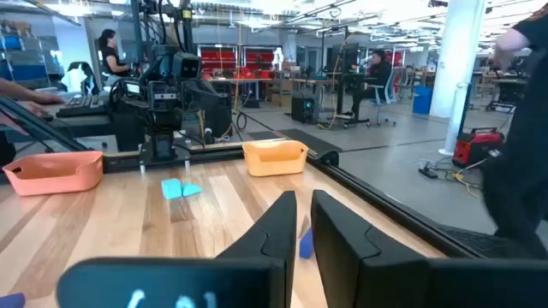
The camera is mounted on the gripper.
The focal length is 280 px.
distance gripper fingertips→the blue block at (305, 245), in millimeters? Roughly is fine.
approximately 296mm

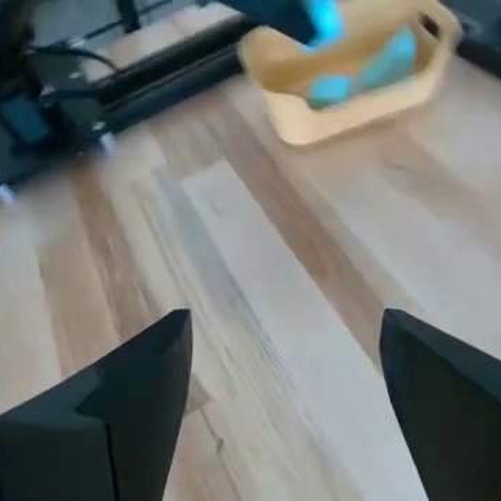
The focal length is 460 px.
distance gripper fingertips→the yellow tray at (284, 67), in millimeters? Roughly is fine.
approximately 355mm

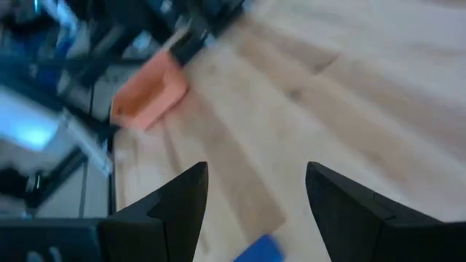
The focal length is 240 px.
distance gripper fingertips→the blue block, in millimeters? Roughly is fine.
approximately 135mm

